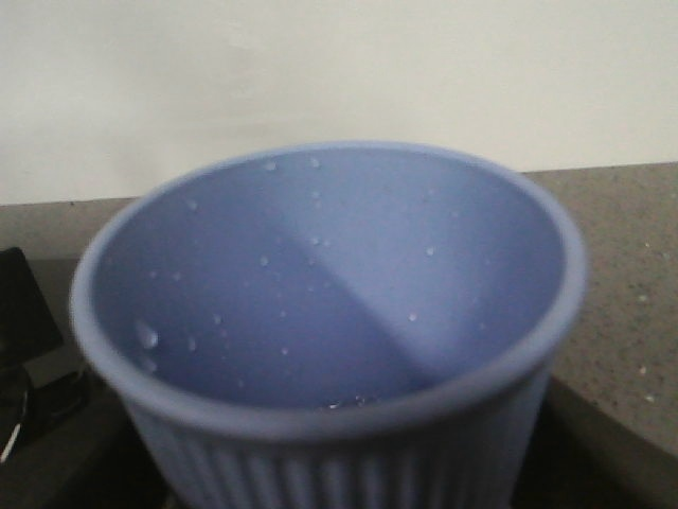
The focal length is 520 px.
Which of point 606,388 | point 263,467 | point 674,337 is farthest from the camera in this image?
point 674,337

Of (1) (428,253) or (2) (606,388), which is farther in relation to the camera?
(2) (606,388)

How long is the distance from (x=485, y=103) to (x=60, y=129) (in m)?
0.304

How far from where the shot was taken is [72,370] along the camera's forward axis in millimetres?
242

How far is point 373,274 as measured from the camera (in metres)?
0.123

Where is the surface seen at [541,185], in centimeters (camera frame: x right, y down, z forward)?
(14.1, -3.9, 36.0)

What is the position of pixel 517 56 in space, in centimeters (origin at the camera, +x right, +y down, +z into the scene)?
(11.5, -11.7, 33.2)

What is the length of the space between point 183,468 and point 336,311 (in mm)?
66

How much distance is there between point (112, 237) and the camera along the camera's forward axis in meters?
0.090

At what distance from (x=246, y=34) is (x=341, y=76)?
67 mm

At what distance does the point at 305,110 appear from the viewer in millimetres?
360

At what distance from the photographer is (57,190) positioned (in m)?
0.415

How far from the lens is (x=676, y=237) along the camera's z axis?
300 millimetres

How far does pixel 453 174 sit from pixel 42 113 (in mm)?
372

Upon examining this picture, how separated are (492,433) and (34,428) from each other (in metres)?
0.212

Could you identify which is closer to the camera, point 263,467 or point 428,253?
point 263,467

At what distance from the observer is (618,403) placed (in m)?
0.203

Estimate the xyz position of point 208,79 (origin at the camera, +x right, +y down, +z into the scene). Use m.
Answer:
(-0.087, -0.111, 0.357)

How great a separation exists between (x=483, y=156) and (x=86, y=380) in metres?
0.278

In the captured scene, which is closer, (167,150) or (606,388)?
(606,388)

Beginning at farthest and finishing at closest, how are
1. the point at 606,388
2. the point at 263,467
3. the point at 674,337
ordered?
the point at 674,337, the point at 606,388, the point at 263,467

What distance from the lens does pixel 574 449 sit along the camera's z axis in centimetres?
7.5

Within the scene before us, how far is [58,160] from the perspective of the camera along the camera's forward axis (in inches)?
15.75
